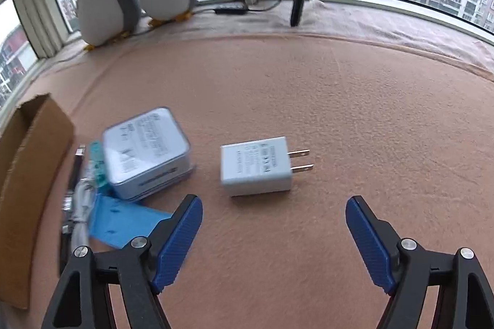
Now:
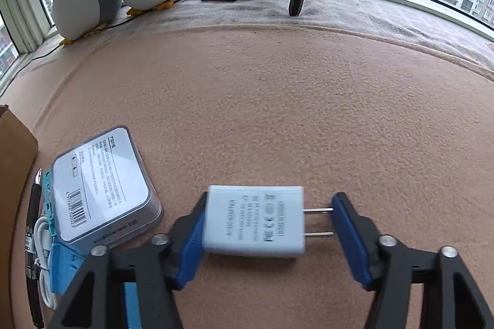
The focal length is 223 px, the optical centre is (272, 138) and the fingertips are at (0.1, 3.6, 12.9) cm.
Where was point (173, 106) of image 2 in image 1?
[198, 95]
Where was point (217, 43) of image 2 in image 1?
[232, 49]
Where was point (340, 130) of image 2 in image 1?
[327, 110]
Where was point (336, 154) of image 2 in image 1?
[323, 125]
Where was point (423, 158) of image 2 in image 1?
[394, 129]
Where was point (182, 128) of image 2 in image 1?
[207, 110]
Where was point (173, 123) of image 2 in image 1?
[200, 107]
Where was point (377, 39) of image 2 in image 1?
[363, 43]
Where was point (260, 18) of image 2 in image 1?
[266, 29]
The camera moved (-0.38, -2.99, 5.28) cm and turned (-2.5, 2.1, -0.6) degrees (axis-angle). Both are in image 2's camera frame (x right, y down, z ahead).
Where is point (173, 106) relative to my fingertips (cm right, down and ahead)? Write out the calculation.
In image 1: (198, 95)
Lens distortion: small
Without the rotation = (198, 95) rotated by (2.5, -2.1, 0.6) degrees = (189, 83)
Shift in y = 83 - 106 = -23 px
Pixels from centre = 83 - 138 = -55 px
Depth = (focal length * move down - pixels from centre * move ahead) / shift = (223 * (-2.99) - (-55) * 5.28) / (-23) = (-666.77 - (-290.4)) / (-23) = -376.37 / (-23) = 16.4 cm
Right of the camera: about -8.0 cm
Down from the camera: about -2.5 cm
From the fingertips = (right, down, depth) - fingertips = (-8.0, -2.5, 16.4) - (0.1, 3.6, 12.9) = (-8.1, -6.1, 3.5) cm
Would closing now pinch that exact spot? no
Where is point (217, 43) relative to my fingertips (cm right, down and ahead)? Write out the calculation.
In image 1: (232, 49)
Lens distortion: small
Without the rotation = (232, 49) rotated by (2.5, -2.1, 0.6) degrees = (224, 36)
Shift in x = 224 - 217 = 7 px, too small to triangulate
Estimated depth: about 21.9 cm
Right of the camera: about -5.9 cm
Down from the camera: about -10.2 cm
From the fingertips = (right, down, depth) - fingertips = (-5.9, -10.2, 21.9) - (0.1, 3.6, 12.9) = (-6.0, -13.8, 9.0) cm
Would closing now pinch that exact spot? no
